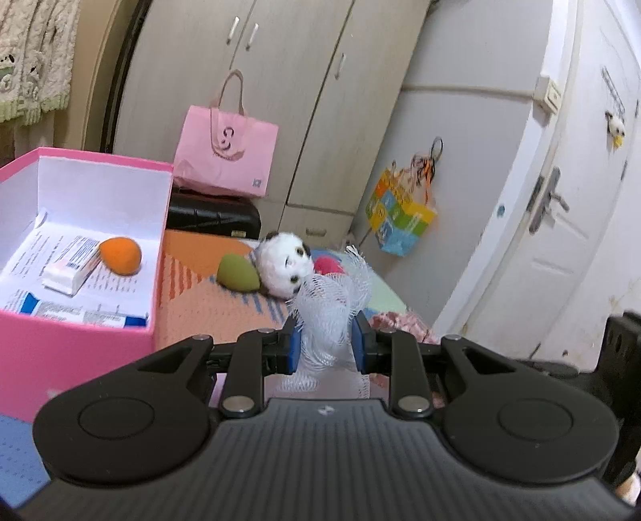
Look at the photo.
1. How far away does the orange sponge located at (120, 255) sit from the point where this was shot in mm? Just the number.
269
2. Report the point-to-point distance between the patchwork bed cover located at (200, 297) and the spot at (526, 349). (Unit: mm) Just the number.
1551
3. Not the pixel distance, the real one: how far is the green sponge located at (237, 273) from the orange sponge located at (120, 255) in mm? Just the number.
138
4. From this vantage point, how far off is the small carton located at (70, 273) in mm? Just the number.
211
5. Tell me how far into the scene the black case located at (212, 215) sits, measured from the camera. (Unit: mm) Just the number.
871
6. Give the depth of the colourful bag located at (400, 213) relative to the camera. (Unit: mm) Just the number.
938
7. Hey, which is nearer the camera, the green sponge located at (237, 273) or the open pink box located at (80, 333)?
open pink box
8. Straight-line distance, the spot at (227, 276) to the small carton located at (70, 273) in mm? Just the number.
181
